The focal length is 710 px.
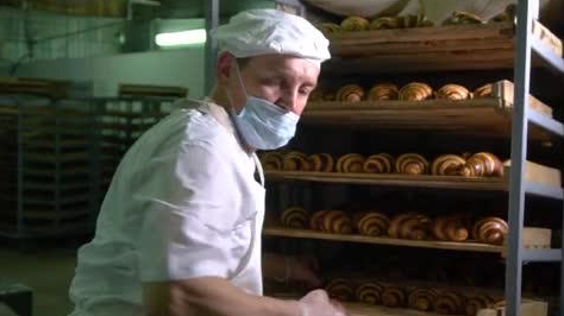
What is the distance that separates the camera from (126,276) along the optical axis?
4.95 ft

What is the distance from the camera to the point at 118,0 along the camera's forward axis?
10.9 metres

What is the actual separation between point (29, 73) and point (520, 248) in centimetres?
1069

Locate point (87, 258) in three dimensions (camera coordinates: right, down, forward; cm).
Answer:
(-43, 22, 158)

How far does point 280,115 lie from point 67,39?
1106cm

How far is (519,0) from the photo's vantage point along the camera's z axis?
83.0 inches

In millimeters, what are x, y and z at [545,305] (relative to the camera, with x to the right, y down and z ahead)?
(919, 517, 2468)

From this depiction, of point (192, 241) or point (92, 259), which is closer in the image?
point (192, 241)

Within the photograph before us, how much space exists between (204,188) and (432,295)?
143 cm

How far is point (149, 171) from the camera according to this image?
1390 mm

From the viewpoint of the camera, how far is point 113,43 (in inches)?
469

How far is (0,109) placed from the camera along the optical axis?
8.10 m

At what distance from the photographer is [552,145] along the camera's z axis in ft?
9.30

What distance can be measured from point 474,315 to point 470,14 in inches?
40.3

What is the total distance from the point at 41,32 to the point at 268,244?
33.3 ft

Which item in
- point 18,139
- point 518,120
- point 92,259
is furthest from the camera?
point 18,139

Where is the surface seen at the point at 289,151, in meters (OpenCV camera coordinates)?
(0.03, -0.03, 2.81)

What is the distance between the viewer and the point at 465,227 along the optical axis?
95.7 inches

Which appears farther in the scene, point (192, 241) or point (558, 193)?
point (558, 193)

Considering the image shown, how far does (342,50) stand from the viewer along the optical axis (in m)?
2.70

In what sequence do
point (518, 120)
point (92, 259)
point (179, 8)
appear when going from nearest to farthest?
point (92, 259), point (518, 120), point (179, 8)

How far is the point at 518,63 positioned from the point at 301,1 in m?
1.18

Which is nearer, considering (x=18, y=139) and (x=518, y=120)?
(x=518, y=120)
